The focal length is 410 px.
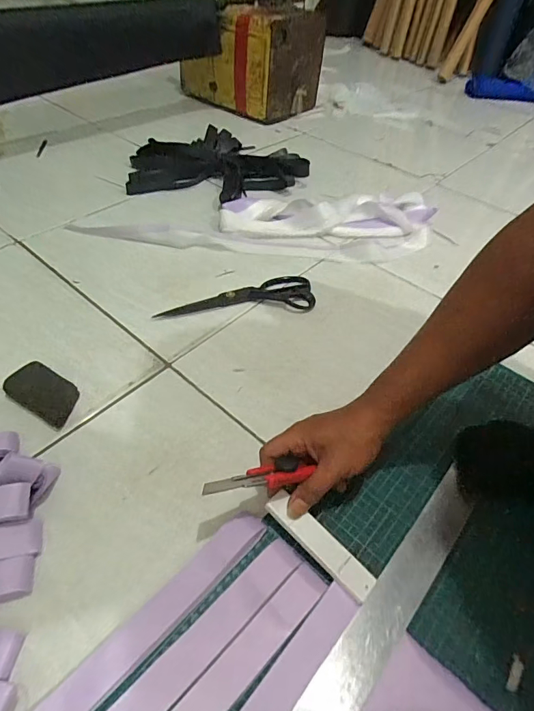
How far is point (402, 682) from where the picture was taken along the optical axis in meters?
0.327

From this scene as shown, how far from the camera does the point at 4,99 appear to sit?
88.6 cm

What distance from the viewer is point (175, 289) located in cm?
63.7

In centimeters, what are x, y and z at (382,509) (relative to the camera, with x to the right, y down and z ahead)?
(11.9, 15.9, 42.6)

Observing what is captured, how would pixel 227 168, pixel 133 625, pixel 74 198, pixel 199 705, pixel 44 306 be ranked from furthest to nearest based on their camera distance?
pixel 227 168 > pixel 74 198 > pixel 44 306 > pixel 133 625 > pixel 199 705

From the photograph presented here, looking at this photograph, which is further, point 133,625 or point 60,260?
point 60,260

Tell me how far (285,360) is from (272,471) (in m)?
0.199

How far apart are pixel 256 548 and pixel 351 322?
35.4cm

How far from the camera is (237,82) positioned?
1.076 metres

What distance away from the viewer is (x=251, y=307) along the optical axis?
2.035 ft

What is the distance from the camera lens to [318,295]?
64.9cm

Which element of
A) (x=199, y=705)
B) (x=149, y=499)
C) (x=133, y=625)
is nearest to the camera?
(x=199, y=705)

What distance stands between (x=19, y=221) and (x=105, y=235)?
0.164 m

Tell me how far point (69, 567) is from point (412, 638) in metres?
0.304

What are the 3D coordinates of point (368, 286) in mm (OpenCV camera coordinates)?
(168, -114, 683)

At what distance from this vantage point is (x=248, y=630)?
0.340m

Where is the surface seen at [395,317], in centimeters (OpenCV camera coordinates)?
(19.8, -5.8, 63.4)

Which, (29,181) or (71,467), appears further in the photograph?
(29,181)

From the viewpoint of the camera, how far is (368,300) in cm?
65.8

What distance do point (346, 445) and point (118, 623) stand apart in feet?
0.810

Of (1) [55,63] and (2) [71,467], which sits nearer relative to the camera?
(2) [71,467]

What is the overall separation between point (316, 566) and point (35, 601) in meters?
0.243

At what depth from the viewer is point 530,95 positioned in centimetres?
152.3
